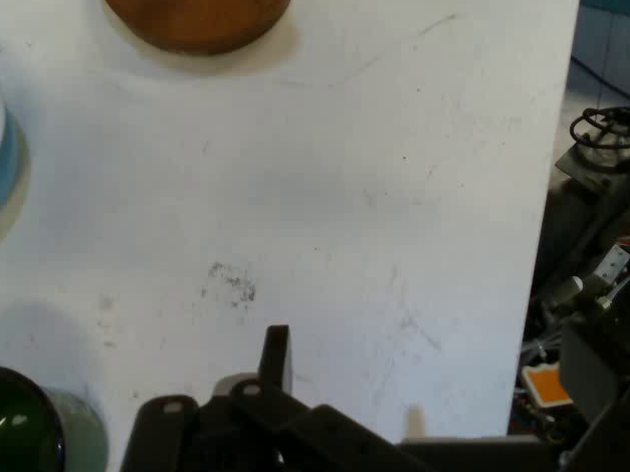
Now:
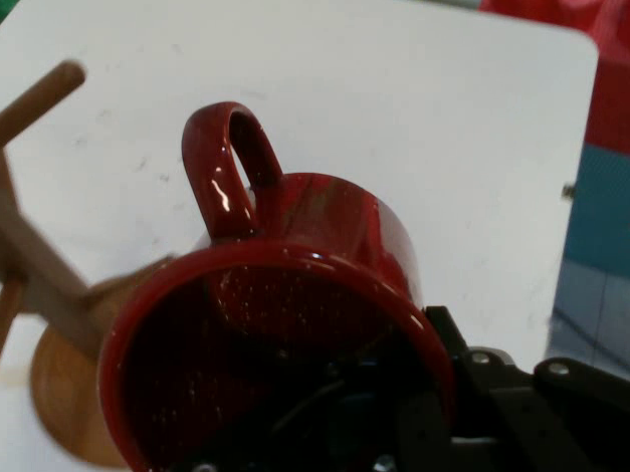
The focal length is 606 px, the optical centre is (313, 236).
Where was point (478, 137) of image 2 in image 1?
out of view
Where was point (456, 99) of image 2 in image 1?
out of view
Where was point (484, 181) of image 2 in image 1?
out of view
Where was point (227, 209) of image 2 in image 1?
out of view
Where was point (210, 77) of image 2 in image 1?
out of view
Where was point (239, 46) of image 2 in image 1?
out of view
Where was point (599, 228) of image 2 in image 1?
out of view
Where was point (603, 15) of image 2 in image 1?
out of view
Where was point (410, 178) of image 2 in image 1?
out of view
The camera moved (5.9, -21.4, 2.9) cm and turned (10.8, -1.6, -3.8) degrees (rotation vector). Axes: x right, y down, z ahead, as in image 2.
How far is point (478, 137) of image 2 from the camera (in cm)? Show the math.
Same point in image 1: out of view, so can't triangulate
Depth: about 55.2 cm
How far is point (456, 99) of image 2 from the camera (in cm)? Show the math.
Same point in image 1: out of view, so can't triangulate
Depth: about 57.4 cm
